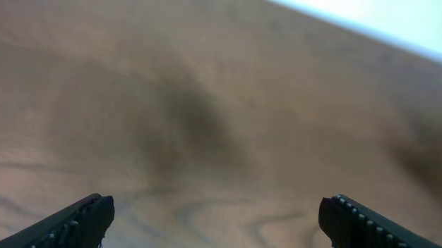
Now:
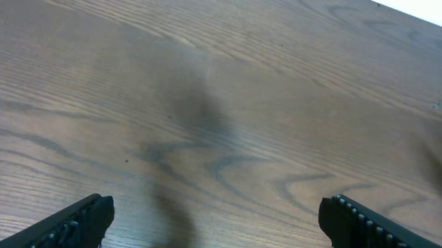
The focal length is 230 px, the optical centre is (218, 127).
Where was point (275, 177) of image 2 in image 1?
[247, 220]
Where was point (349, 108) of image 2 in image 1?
[323, 139]
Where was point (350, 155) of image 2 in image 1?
[324, 190]
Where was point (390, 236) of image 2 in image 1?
on the gripper
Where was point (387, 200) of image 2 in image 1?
hidden
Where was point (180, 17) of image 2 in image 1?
[150, 50]
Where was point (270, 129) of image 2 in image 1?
[242, 168]
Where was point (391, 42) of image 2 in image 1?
[365, 68]
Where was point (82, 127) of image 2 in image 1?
[40, 179]
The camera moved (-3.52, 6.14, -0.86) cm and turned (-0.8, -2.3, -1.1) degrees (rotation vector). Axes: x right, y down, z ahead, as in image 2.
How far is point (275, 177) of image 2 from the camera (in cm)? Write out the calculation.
Match in image 1: (247, 220)
Lens distortion: small
Corrected for the turn = (247, 220) rotated by (0.8, 2.3, 1.1) degrees = (254, 217)
Disparity in y = 217 - 177 = 40 px
Pixels from centre = 217 - 127 = 90 px
Depth = (focal length · move down - pixels from centre · move ahead) / disparity = (230 · 6.14 - 90 · (-0.86)) / 40 = (1412.2 - (-77.4)) / 40 = 1489.6 / 40 = 37.2 cm
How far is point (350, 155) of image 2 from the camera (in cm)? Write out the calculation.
Match in image 1: (324, 190)
Lens distortion: small
Corrected for the turn = (324, 190) rotated by (0.8, 2.3, 1.1) degrees = (334, 190)
Disparity in y = 190 - 155 = 35 px
Pixels from centre = 190 - 127 = 63 px
Depth = (focal length · move down - pixels from centre · move ahead) / disparity = (230 · 6.14 - 63 · (-0.86)) / 35 = (1412.2 - (-54.18)) / 35 = 1466.38 / 35 = 41.9 cm
